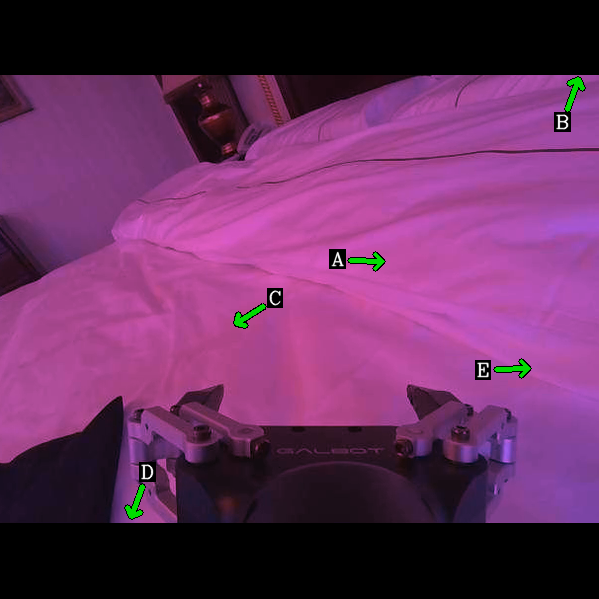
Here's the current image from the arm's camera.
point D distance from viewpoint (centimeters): 28
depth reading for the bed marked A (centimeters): 35
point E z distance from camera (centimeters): 25
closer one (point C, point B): point C
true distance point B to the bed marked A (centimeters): 59
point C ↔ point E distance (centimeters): 31
